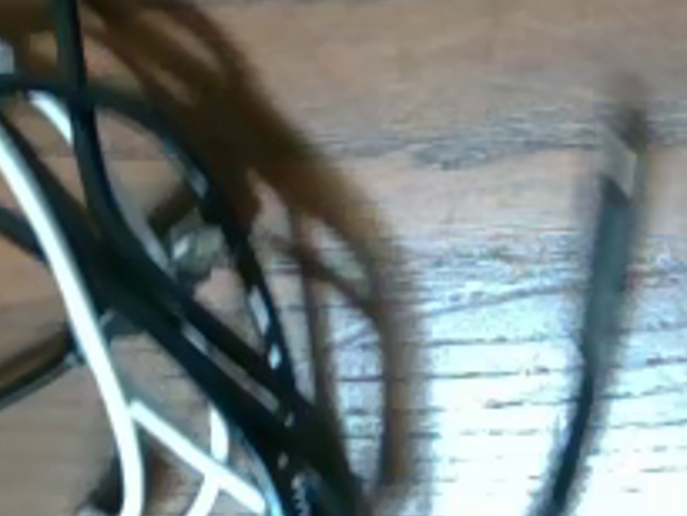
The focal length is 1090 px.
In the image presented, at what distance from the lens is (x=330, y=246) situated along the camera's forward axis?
0.180 metres

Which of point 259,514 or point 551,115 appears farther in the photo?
point 259,514

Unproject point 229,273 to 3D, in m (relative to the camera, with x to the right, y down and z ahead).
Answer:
(-0.020, 0.003, 0.187)

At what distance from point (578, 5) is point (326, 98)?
3.9 centimetres

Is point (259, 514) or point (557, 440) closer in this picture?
point (557, 440)

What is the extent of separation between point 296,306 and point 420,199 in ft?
0.096

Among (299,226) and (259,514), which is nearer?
(299,226)

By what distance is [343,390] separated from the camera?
0.188 metres

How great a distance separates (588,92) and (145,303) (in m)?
0.078

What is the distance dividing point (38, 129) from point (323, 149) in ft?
0.176

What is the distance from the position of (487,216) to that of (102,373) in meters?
0.069

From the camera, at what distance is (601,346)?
0.172m

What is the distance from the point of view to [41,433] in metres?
0.213

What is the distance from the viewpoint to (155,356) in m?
0.198

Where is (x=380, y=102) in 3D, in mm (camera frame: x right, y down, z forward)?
(5, -24, 170)

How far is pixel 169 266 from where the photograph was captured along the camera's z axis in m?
0.187

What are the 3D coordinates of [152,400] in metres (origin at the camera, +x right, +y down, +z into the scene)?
(-0.036, 0.027, 0.200)

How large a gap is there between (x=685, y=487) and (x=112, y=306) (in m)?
0.095

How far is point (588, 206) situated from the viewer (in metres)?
0.165

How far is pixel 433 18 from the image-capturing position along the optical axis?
0.535 ft

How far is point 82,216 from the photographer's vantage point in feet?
0.618
